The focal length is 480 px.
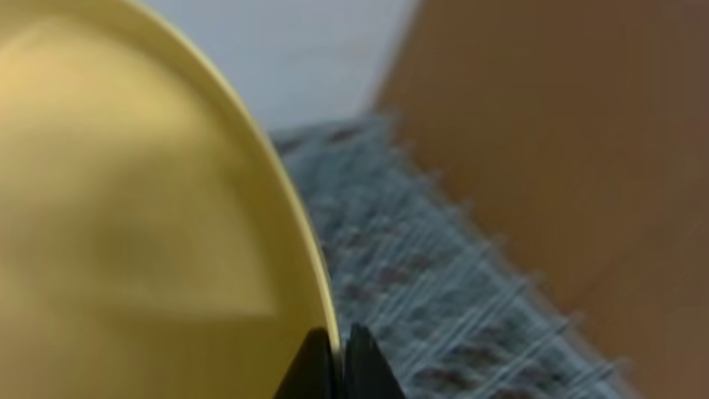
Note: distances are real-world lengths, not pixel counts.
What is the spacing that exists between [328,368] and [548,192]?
56.6 centimetres

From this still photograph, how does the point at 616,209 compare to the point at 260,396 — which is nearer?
the point at 260,396

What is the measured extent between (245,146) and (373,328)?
15.09 inches

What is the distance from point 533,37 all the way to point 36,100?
21.43 inches

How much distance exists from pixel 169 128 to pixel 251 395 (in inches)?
2.87

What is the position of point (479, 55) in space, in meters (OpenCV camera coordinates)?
(0.158, -0.182, 0.613)

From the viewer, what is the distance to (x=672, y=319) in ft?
1.711

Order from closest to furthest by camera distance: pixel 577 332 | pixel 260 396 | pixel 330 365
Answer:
pixel 330 365 → pixel 260 396 → pixel 577 332

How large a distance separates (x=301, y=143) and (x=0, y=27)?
0.436 metres

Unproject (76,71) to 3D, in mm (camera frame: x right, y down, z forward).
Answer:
(-76, -35, 126)

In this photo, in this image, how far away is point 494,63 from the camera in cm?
60.0

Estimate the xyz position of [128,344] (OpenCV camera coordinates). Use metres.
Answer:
(-0.064, 0.041, 0.133)

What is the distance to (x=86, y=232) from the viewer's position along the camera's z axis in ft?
0.436

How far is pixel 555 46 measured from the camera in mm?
541

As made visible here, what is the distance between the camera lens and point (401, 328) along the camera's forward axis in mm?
490

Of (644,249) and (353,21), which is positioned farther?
(353,21)

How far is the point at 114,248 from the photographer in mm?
132

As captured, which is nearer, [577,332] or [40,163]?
[40,163]

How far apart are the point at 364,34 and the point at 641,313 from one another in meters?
0.476

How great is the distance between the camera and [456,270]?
1.883 feet

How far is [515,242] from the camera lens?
25.16 inches

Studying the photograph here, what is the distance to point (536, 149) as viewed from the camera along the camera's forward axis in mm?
588

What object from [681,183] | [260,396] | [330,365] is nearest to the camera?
[330,365]
